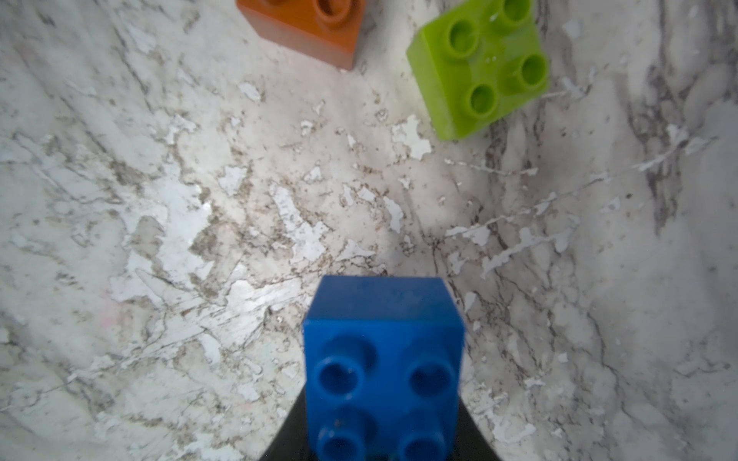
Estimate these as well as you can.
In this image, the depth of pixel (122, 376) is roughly 11.1 cm.
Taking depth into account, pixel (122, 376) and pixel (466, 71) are 17.3 cm apart.
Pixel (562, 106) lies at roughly 10.0 cm from the camera.
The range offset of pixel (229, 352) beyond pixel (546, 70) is 3.8 cm.
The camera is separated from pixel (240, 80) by 8.6 cm.
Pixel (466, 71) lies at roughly 7.7 cm from the camera.
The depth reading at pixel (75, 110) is 8.4 cm.
